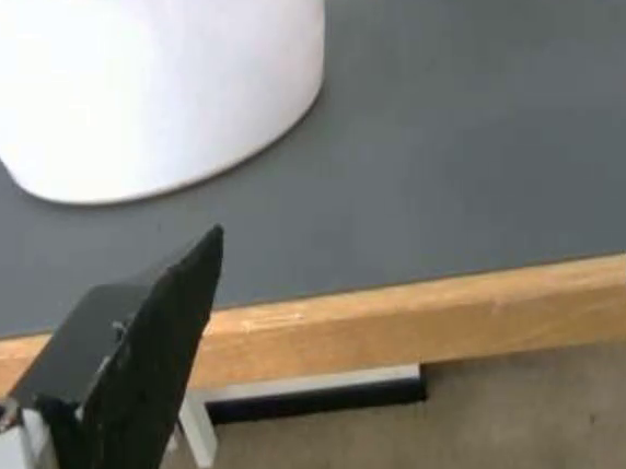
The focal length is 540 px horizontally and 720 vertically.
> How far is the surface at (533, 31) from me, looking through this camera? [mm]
359
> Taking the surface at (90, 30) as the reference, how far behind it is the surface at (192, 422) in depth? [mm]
911
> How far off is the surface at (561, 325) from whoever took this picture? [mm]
207
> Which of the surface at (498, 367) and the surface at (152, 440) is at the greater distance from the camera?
surface at (498, 367)
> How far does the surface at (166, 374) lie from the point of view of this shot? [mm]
106
